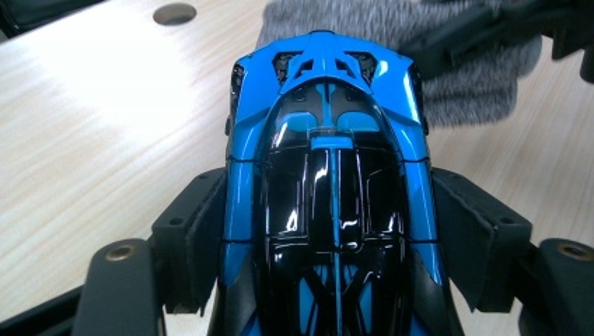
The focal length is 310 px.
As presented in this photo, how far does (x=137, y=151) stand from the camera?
0.791 feet

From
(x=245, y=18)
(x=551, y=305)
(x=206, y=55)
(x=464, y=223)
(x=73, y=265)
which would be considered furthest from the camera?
(x=245, y=18)

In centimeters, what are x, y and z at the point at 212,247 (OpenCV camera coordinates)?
(-2.1, 2.0, 7.6)

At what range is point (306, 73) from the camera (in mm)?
95

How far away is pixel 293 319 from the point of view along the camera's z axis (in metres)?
0.072

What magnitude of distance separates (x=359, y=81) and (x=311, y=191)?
39 mm

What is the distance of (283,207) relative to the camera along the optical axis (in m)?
0.078

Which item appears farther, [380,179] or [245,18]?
[245,18]

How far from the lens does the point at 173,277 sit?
66 millimetres

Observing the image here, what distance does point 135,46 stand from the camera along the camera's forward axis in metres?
0.315

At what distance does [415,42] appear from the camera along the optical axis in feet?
0.445

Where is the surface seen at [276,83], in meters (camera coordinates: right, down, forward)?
(-0.006, -0.026, 0.094)

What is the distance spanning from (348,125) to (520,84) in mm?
308

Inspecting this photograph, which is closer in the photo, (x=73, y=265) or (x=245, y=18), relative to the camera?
(x=73, y=265)

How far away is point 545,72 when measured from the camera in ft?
1.027

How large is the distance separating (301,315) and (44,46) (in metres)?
0.388

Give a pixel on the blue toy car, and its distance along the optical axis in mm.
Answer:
[325,182], 77 mm

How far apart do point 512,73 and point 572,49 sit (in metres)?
0.022
